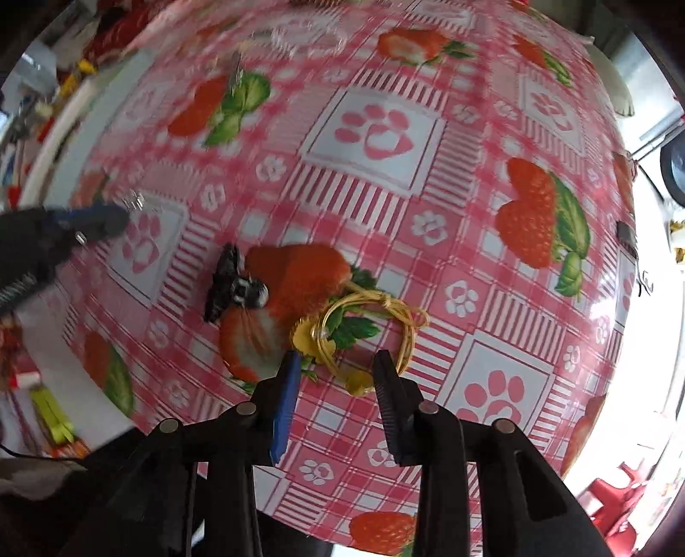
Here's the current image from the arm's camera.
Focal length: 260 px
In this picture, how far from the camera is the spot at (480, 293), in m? 0.125 metres
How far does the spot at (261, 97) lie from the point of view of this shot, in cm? 14.7 centimetres
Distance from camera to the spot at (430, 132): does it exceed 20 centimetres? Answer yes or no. no
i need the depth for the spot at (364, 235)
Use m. 0.133 metres
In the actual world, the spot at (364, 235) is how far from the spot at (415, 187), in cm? 4.1 centimetres
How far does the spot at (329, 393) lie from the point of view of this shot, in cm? 12.9 centimetres
